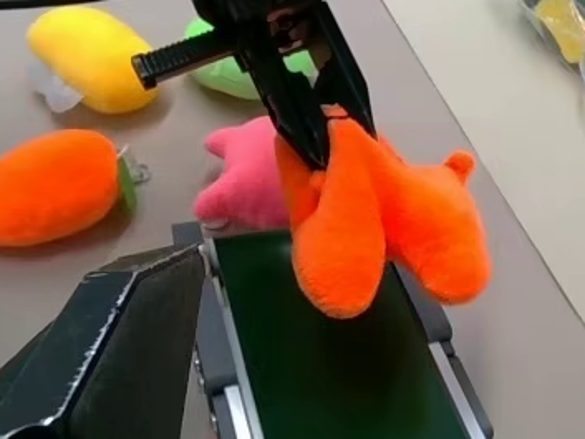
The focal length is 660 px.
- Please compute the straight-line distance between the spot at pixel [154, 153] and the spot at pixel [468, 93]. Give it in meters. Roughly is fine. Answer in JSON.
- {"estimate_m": 0.25}
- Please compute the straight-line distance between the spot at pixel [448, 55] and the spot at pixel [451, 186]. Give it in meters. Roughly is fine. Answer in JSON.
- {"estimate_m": 0.33}
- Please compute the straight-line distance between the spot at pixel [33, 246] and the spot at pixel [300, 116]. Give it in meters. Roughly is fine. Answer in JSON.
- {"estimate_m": 0.20}
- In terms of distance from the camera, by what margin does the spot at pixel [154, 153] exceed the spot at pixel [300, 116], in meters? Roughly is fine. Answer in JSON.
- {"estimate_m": 0.19}
